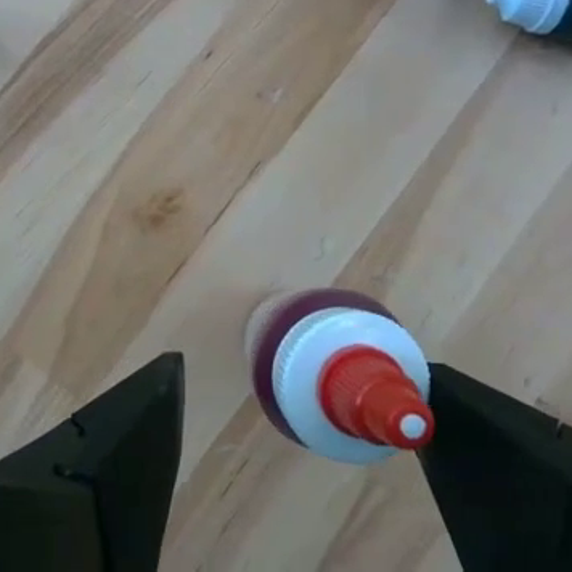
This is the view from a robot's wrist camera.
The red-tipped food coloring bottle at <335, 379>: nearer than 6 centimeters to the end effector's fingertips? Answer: Yes
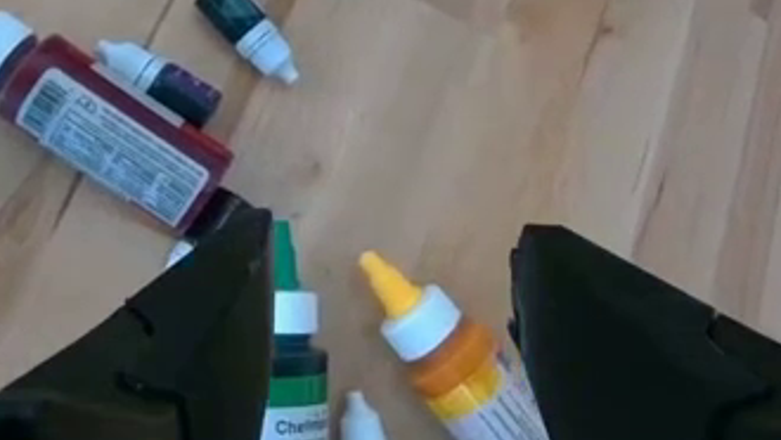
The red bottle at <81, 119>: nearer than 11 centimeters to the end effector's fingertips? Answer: No
